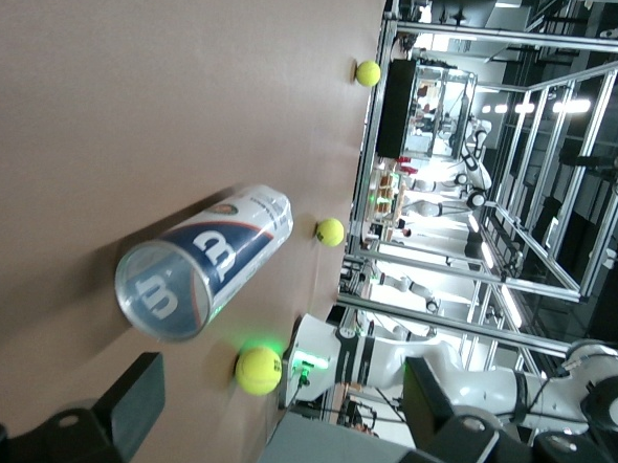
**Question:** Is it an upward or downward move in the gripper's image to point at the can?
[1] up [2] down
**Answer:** 1

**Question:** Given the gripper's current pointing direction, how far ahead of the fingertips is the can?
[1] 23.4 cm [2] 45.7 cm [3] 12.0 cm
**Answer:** 3

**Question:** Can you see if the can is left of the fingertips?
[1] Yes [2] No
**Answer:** 1

